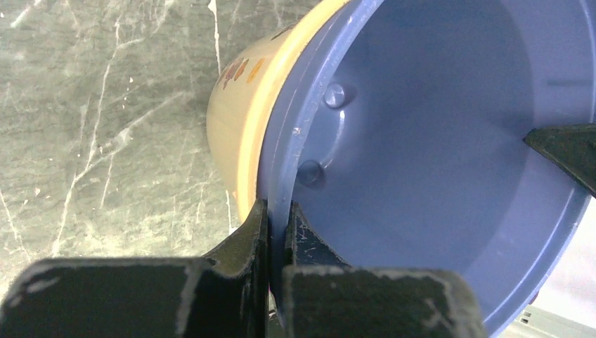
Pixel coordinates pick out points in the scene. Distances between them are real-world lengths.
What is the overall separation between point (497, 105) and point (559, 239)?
10.8cm

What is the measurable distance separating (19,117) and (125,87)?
9.7cm

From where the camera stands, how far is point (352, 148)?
296mm

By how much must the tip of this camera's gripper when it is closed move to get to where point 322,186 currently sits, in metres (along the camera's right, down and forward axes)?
(0.030, -0.003, 0.138)

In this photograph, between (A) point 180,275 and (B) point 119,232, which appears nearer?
(A) point 180,275

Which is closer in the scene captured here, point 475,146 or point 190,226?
point 475,146

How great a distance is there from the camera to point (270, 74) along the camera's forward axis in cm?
13.4

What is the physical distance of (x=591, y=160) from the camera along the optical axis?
0.196m

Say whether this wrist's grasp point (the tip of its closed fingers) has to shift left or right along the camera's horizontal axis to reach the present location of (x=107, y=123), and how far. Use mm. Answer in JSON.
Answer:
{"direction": "left", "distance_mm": 197}

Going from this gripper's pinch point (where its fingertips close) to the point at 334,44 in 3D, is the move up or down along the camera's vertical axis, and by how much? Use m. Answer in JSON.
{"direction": "up", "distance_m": 0.063}

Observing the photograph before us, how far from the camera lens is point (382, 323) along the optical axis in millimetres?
30

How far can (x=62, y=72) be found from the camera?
0.977 ft

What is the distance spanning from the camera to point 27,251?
0.294 metres

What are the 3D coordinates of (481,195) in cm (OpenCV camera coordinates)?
(15.2, 2.0, 24.9)

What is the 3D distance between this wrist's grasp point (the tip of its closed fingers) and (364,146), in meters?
0.165

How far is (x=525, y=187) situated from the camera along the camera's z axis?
235mm

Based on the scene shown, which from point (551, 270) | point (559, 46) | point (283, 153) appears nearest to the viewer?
point (283, 153)

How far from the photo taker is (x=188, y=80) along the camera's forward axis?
0.362 m

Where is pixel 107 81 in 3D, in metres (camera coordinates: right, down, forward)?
(-0.201, -0.095, 0.319)

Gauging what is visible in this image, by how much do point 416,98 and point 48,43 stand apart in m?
0.351

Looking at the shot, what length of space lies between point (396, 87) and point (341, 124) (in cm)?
6.0

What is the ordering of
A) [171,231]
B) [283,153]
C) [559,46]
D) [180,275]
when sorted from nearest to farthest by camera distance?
1. [180,275]
2. [283,153]
3. [559,46]
4. [171,231]

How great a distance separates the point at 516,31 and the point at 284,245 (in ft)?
0.736

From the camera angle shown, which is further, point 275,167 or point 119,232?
point 119,232

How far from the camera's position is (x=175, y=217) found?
36.5 cm

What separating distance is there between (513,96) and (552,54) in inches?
1.36

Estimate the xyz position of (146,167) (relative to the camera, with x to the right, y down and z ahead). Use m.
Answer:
(-0.172, -0.004, 0.345)
